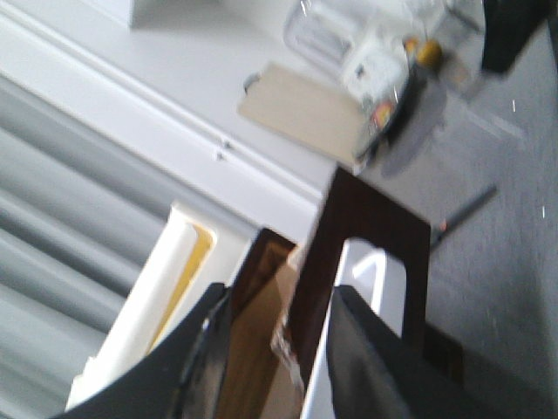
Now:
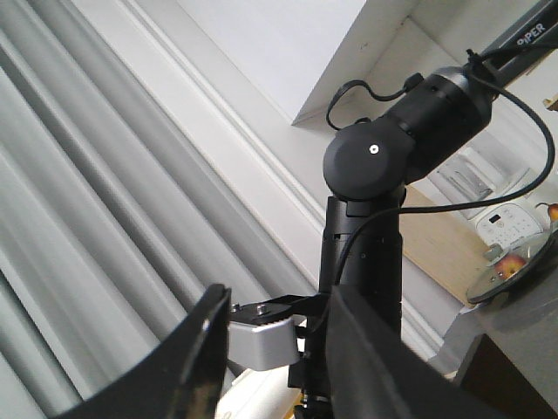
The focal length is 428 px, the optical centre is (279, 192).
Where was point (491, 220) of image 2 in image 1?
[357, 73]
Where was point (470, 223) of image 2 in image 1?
[342, 87]
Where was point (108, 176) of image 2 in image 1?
out of view
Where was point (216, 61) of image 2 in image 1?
out of view
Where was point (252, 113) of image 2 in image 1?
[76, 25]
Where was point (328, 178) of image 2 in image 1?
moved
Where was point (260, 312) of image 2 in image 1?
moved
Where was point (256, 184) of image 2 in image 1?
[108, 106]
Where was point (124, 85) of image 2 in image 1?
out of view
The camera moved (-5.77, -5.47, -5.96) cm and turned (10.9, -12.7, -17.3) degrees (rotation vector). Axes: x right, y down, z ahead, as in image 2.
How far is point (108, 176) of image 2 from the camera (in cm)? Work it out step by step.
Match in image 1: out of view, so can't triangulate
Depth ~ 93.7 cm
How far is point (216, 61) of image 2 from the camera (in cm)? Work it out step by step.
Match in image 1: out of view, so can't triangulate
Depth ~ 134.5 cm
